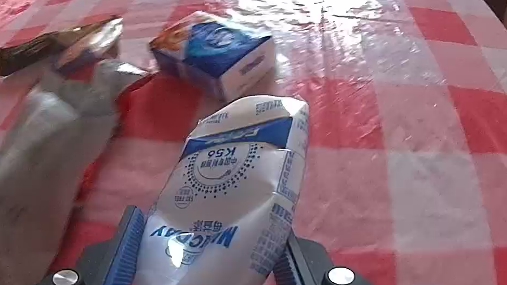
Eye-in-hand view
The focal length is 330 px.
Measured from the camera, is the white-and-blue pouch at (232, 184) closer or farther than the blue tissue pack at (216, 54)?
Closer.
If the robot picked up the white-and-blue pouch at (232, 184) and carried it over to the blue tissue pack at (216, 54), would it move up or down in the image?
Up.
